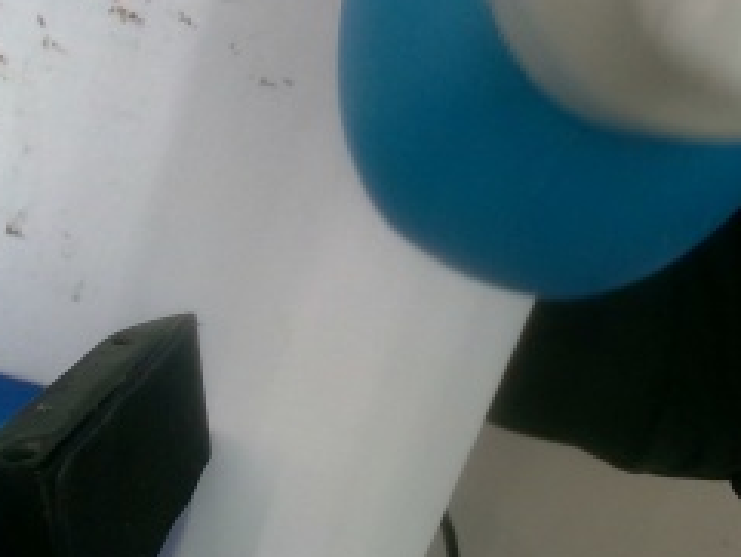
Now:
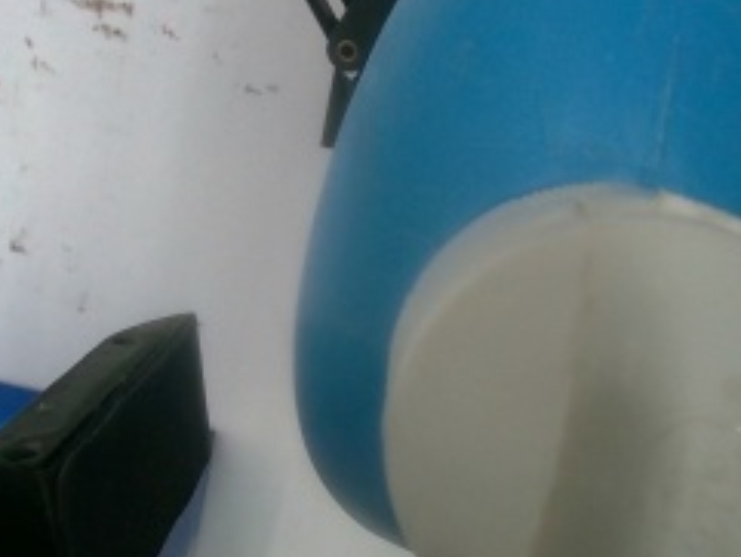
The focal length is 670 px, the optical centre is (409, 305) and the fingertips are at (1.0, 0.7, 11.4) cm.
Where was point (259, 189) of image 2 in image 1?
[268, 183]
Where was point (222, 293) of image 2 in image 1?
[221, 290]
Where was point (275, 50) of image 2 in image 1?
[292, 44]
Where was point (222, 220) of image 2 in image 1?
[227, 213]
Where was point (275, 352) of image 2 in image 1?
[267, 350]
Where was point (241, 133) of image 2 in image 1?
[253, 126]
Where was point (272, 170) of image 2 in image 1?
[282, 165]
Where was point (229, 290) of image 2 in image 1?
[227, 287]
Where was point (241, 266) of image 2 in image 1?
[242, 262]
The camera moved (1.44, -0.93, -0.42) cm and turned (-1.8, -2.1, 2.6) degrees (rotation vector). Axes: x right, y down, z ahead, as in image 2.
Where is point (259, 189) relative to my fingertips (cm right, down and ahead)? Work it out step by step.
Same point in image 1: (268, 183)
Lens distortion: small
With the camera's turn undone = (268, 183) rotated by (1.8, 2.1, -2.6) degrees = (287, 168)
Shift in x = 287 - 259 = 28 px
Pixels from centre = 287 - 409 = -122 px
Depth = (focal length * move right - pixels from centre * move ahead) / shift = (670 * 1.44 - (-122) * (-0.42)) / 28 = (964.8 - 51.24) / 28 = 913.56 / 28 = 32.6 cm
Right of the camera = (x - centre x) * depth / focal length = (259 - 409) * 32.6 / 670 = -7.3 cm
Down from the camera = (y - centre y) * depth / focal length = (189 - 305) * 32.6 / 670 = -5.6 cm
Offset = (right, down, depth) - fingertips = (-7.3, -5.6, 32.6) - (1.0, 0.7, 11.4) = (-8.3, -6.3, 21.2) cm
Between the fingers? no
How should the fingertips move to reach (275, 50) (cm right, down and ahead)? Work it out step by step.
Same point in image 1: (292, 44)
Lens distortion: small
With the camera's turn undone = (292, 44) rotated by (1.8, 2.1, -2.6) degrees = (304, 26)
Shift in x = 304 - 275 = 29 px
Pixels from centre = 304 - 409 = -105 px
Depth = (focal length * move right - pixels from centre * move ahead) / shift = (670 * 1.44 - (-105) * (-0.42)) / 29 = (964.8 - 44.1) / 29 = 920.7 / 29 = 31.7 cm
Right of the camera = (x - centre x) * depth / focal length = (275 - 409) * 31.7 / 670 = -6.3 cm
Down from the camera = (y - centre y) * depth / focal length = (50 - 305) * 31.7 / 670 = -12.1 cm
Offset = (right, down, depth) - fingertips = (-6.3, -12.1, 31.7) - (1.0, 0.7, 11.4) = (-7.3, -12.8, 20.3) cm
Between the fingers? no
